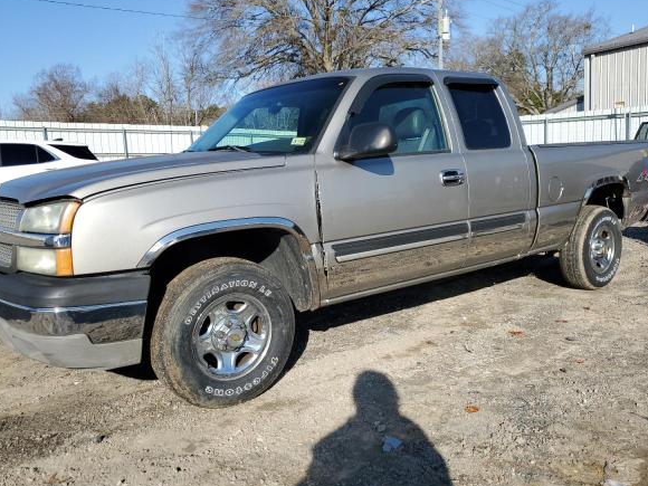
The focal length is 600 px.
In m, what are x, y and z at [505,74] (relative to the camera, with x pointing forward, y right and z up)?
(55.47, 16.51, 15.34)

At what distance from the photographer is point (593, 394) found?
3526 millimetres

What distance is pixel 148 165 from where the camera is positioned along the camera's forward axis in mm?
3472

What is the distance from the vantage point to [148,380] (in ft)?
12.8

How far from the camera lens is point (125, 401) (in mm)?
3595

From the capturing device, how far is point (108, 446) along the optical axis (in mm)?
3062

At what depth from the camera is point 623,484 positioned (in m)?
2.62

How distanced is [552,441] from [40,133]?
18813mm

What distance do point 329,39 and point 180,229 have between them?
28.8 metres

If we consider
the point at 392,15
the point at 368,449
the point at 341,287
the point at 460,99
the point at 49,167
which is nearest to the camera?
the point at 368,449

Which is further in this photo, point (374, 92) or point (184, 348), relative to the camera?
point (374, 92)

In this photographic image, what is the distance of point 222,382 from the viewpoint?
11.1 feet

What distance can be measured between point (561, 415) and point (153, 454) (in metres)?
2.15

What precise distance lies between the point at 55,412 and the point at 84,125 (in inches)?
690

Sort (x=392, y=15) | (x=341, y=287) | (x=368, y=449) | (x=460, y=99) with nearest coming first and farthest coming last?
1. (x=368, y=449)
2. (x=341, y=287)
3. (x=460, y=99)
4. (x=392, y=15)

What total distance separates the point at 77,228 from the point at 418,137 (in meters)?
2.49

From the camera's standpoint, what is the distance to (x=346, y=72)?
4289 mm

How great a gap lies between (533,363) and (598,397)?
1.93ft

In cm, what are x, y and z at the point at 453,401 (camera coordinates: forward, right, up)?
(348, 74, -91)

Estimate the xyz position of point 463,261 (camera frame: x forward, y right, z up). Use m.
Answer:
(4.60, 1.05, -0.14)

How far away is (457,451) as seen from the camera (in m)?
2.92

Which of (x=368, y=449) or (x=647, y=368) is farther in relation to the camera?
(x=647, y=368)

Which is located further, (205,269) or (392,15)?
(392,15)
